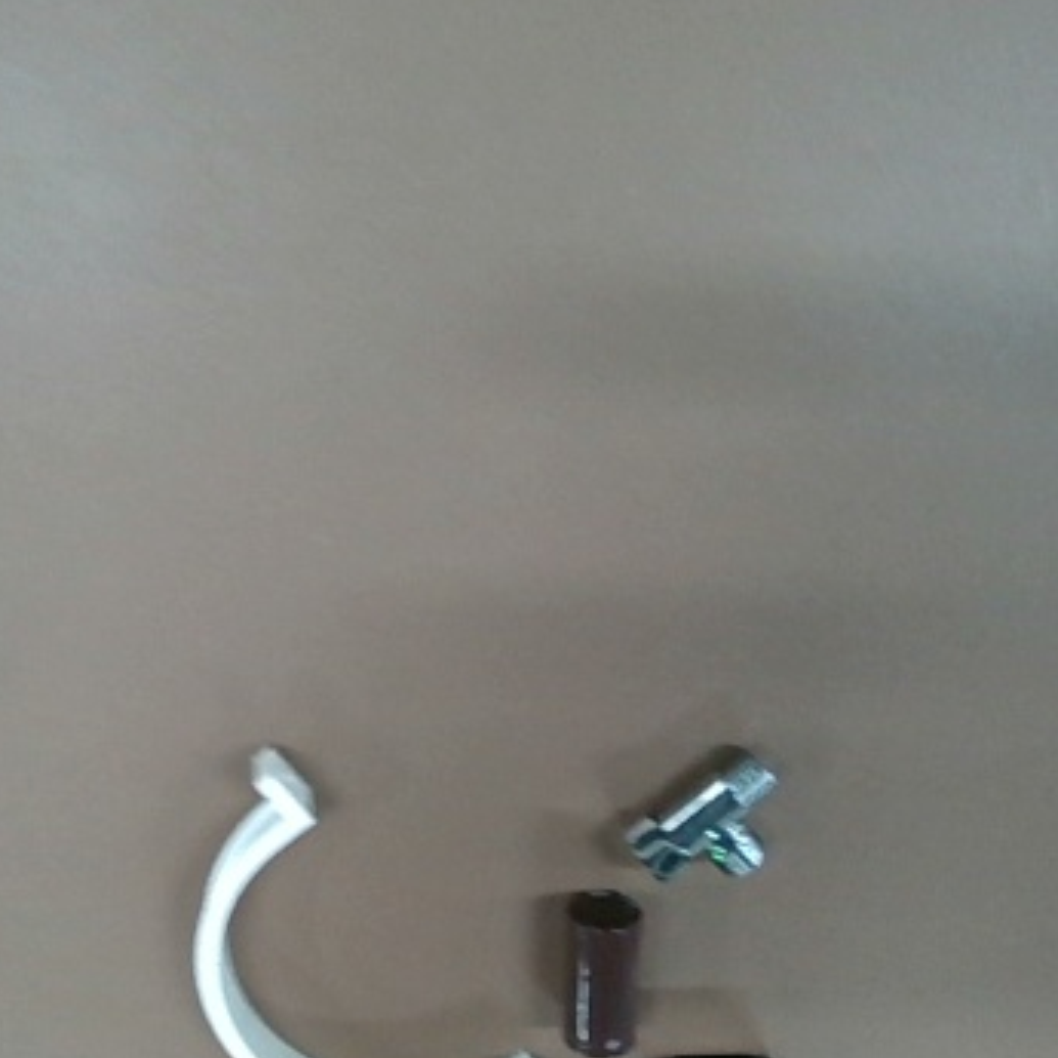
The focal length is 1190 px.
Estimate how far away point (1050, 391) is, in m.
0.408
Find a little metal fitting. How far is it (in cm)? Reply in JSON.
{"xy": [709, 829], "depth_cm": 44.7}
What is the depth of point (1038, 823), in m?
0.467
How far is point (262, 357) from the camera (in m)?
0.402
